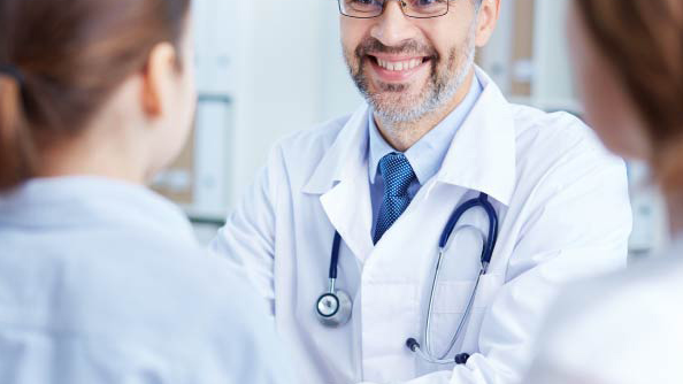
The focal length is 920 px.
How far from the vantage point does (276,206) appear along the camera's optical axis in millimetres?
1695

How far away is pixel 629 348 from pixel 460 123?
3.65ft

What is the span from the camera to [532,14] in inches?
116

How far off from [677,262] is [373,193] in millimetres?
1043

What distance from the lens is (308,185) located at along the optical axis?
5.52 ft

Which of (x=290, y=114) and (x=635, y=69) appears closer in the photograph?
(x=635, y=69)

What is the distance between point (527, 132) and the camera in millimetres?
1645

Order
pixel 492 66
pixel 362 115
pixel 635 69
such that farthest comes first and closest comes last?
pixel 492 66 → pixel 362 115 → pixel 635 69

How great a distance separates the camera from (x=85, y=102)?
32.5 inches

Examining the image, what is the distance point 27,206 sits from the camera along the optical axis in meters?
0.83

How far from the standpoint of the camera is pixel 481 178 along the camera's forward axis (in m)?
1.53

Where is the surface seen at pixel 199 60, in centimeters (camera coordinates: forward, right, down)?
(325, -50, -47)

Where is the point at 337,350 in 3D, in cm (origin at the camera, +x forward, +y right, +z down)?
(157, -1, 27)

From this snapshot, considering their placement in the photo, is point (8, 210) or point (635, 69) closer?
point (635, 69)

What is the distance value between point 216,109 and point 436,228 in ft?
6.05

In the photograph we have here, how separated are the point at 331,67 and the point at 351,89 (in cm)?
11

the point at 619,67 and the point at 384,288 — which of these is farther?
the point at 384,288

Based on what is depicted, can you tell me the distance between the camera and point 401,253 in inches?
60.8

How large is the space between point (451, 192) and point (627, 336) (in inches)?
38.5

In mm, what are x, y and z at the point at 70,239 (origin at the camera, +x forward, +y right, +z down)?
(819, -240, 42)

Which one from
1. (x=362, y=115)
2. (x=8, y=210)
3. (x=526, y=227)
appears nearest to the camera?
(x=8, y=210)

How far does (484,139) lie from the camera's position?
1598 millimetres

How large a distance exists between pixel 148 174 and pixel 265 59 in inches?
98.9
